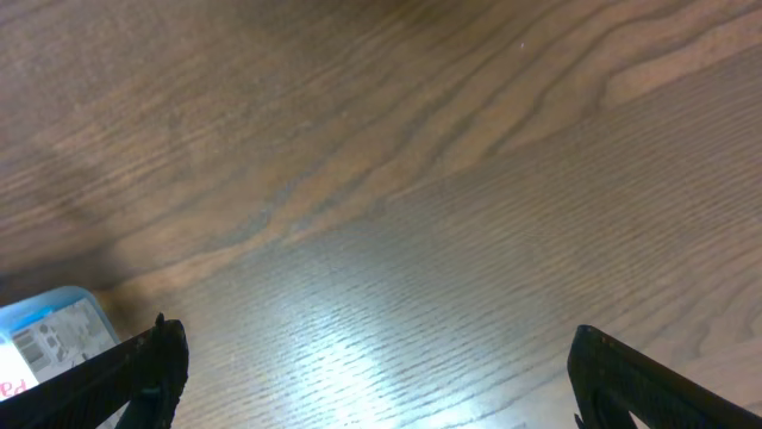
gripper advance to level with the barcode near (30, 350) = 0.084 m
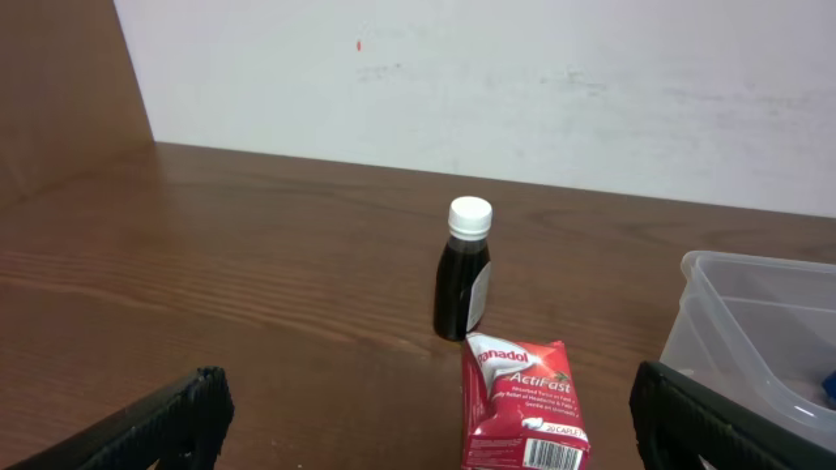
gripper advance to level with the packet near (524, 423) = 0.096 m
